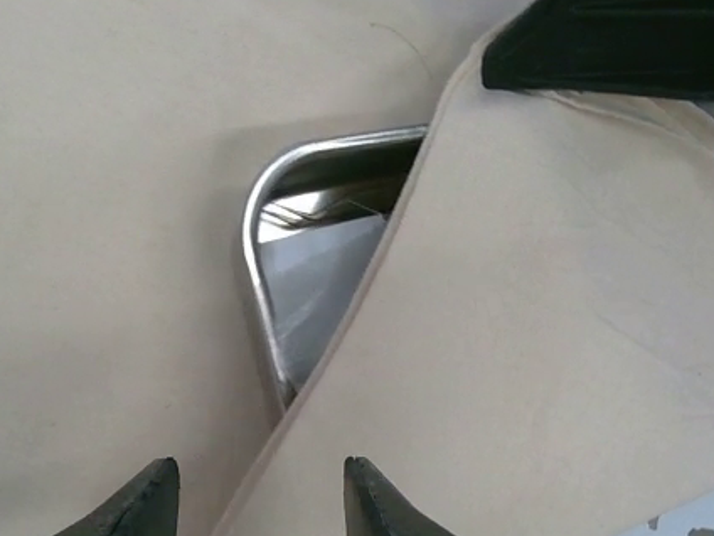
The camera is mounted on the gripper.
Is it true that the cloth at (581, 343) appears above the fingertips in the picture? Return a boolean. True
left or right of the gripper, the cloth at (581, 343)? Right
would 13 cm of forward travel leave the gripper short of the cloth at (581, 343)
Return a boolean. False
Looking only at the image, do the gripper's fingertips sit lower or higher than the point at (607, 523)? Higher
